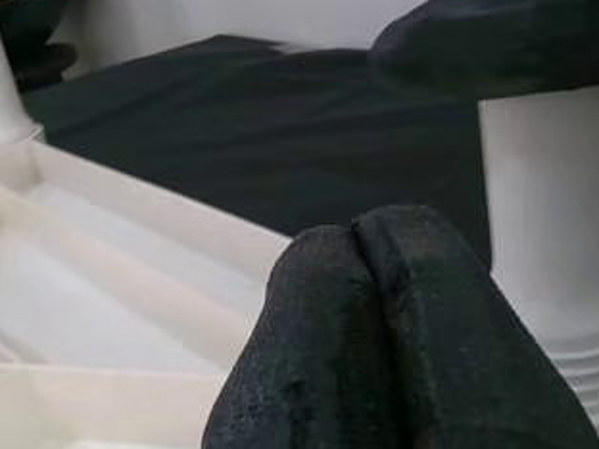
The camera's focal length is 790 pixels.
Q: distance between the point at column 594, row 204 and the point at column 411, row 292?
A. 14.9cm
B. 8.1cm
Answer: A. 14.9cm
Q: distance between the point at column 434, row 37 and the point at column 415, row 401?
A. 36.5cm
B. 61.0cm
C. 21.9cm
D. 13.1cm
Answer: D. 13.1cm
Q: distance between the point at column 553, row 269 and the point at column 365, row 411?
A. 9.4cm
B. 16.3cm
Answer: B. 16.3cm
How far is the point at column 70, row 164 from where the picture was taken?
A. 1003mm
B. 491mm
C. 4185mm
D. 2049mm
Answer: B. 491mm
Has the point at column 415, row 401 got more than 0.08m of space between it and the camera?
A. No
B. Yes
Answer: A. No
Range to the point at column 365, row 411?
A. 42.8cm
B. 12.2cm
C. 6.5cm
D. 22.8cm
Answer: C. 6.5cm
